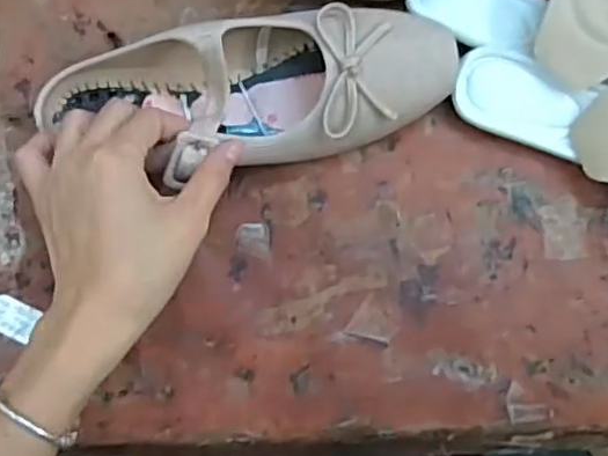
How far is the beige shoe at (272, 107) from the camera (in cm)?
40.8
